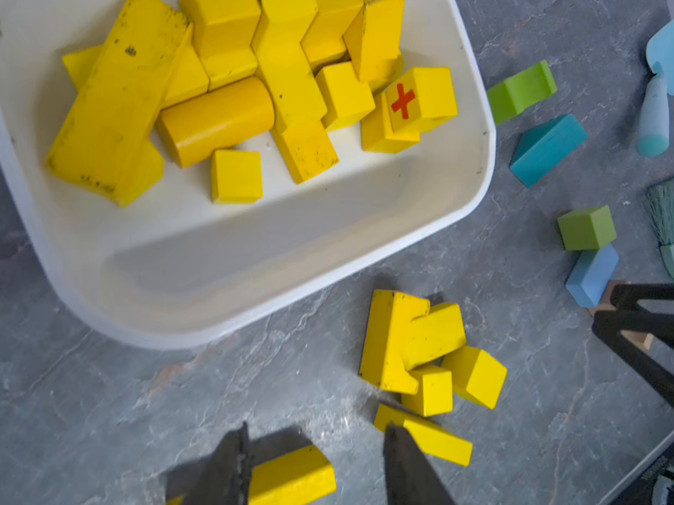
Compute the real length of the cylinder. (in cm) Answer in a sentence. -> The physical length of the cylinder comes to roughly 6.3 centimetres.
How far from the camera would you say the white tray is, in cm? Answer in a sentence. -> The depth of the white tray is 21.2 centimetres.
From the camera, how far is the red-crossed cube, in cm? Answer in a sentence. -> The camera is separated from the red-crossed cube by 21.5 centimetres.
